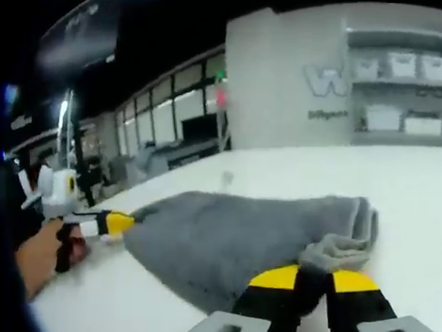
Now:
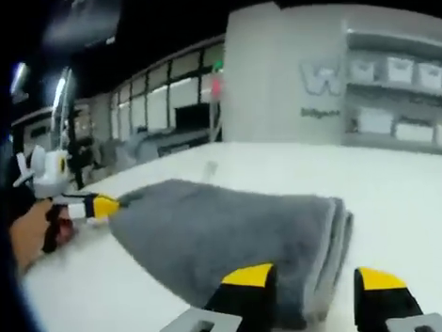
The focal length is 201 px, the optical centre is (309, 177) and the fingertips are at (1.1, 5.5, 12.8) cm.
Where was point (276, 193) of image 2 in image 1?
[293, 198]
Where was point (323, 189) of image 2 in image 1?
[340, 190]
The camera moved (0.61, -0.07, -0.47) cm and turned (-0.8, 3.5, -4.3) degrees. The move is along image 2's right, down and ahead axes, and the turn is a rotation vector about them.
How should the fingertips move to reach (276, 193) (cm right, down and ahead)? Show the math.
Same point in image 1: (293, 198)
Lens distortion: small
With the camera's turn undone = (293, 198) rotated by (0.8, -3.5, 4.3) degrees = (279, 194)
Parallax in x = 279 − 276 = 3 px, too small to triangulate
Depth by eye ≈ 36.4 cm
Right of the camera ≈ -6.2 cm
Down from the camera ≈ 3.0 cm
Offset = (right, down, depth) − fingertips = (-6.2, 3.0, 36.4) − (1.1, 5.5, 12.8) = (-7.3, -2.5, 23.6) cm
Between the fingers? no
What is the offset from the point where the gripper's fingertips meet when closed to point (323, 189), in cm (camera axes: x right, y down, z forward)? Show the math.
Same point in image 1: (340, 190)
Lens distortion: small
With the camera's turn undone = (340, 190) rotated by (0.8, -3.5, 4.3) degrees = (327, 189)
Parallax in x = 327 − 323 = 4 px, too small to triangulate
Depth by eye ≈ 38.9 cm
Right of the camera = (x − centre x) × depth ÷ focal length = (323 − 309) × 38.9 ÷ 201 = 2.7 cm
Down from the camera = (y − centre y) × depth ÷ focal length = (189 − 177) × 38.9 ÷ 201 = 2.3 cm
Offset = (right, down, depth) − fingertips = (2.7, 2.3, 38.9) − (1.1, 5.5, 12.8) = (1.6, -3.2, 26.1) cm
Between the fingers? no
